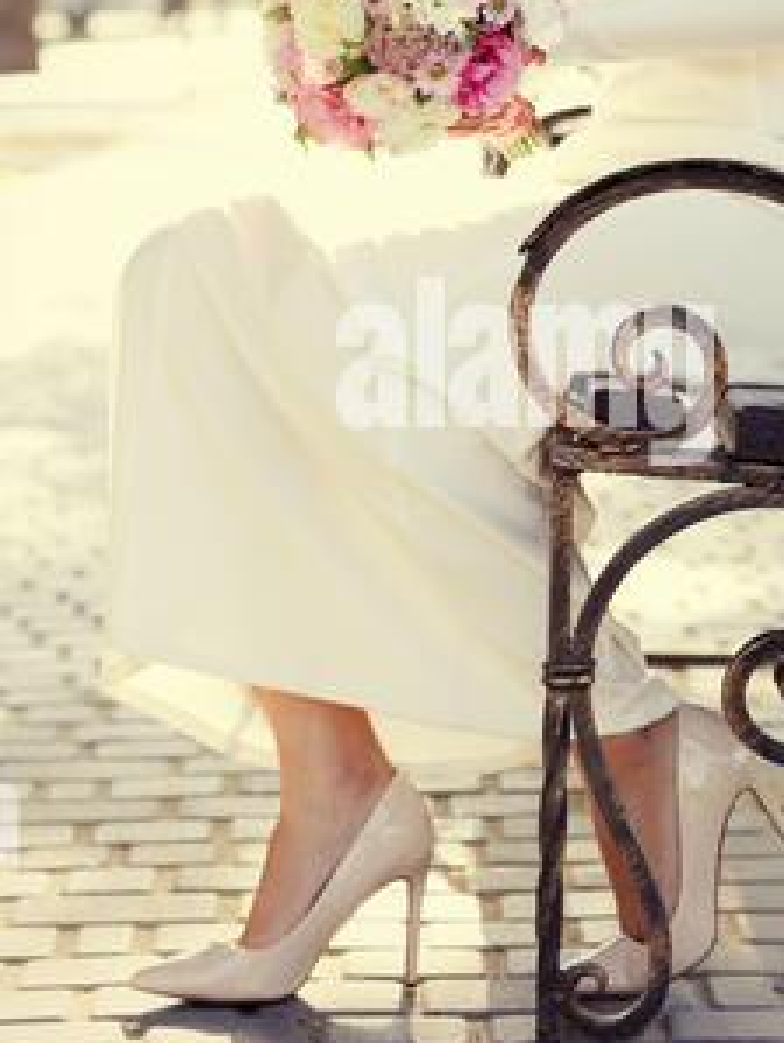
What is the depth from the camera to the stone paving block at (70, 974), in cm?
435.5
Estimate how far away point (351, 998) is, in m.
4.230
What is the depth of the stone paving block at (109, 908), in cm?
467.6
